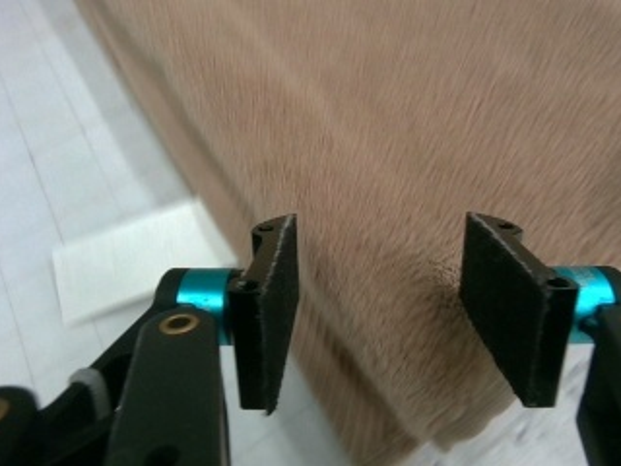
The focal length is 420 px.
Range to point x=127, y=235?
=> Point x=127, y=235 sits 162 mm from the camera.
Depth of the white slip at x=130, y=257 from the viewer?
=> From the viewpoint of this photo, the white slip at x=130, y=257 is 157 mm away.
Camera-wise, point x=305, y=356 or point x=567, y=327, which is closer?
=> Looking at point x=305, y=356 and point x=567, y=327, what sits nearer the lens is point x=567, y=327.
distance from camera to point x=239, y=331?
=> In this image, the depth of point x=239, y=331 is roughly 74 mm.
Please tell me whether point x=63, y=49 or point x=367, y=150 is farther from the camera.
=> For point x=63, y=49 versus point x=367, y=150, the deeper object is point x=63, y=49.
